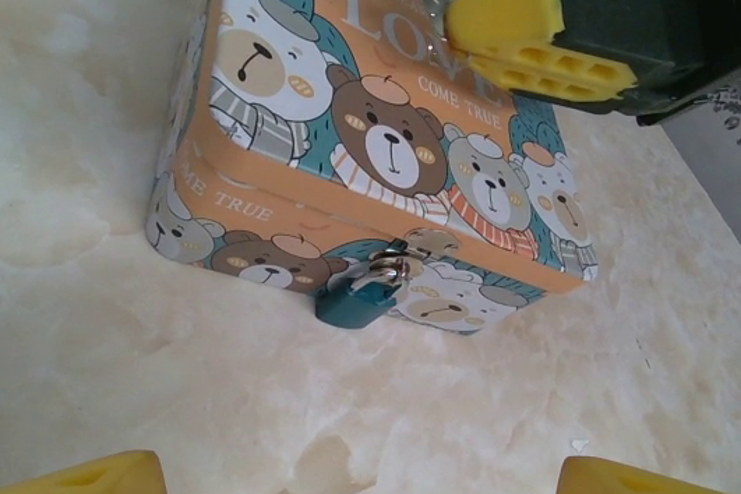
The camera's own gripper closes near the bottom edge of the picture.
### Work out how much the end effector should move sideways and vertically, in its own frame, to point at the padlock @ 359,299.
0.001 m left, 0.030 m down.

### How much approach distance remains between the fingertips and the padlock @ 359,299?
0.123 m.

